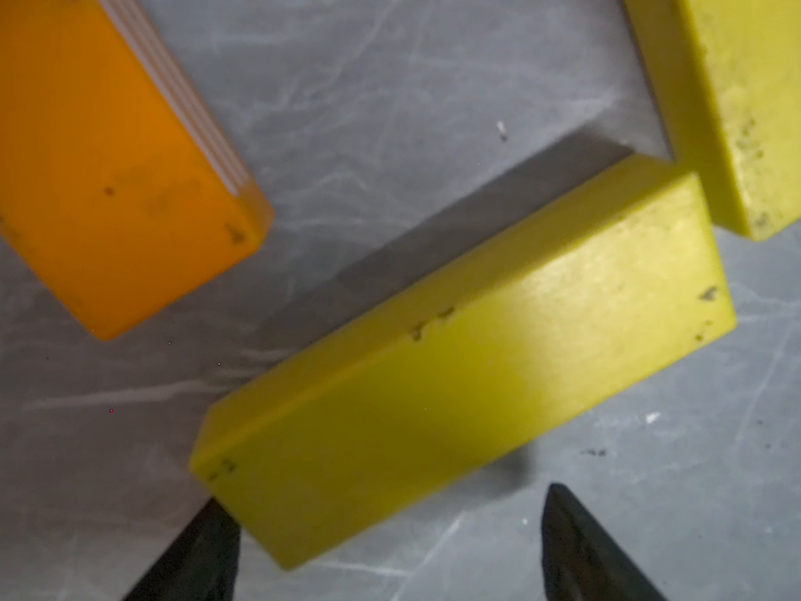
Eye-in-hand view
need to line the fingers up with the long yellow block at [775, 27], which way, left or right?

Right

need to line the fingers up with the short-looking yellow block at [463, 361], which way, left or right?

Right

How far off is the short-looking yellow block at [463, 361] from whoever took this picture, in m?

0.072 meters

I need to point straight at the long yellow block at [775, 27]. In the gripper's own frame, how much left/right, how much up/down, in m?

Right by 0.051 meters, then up by 0.086 meters

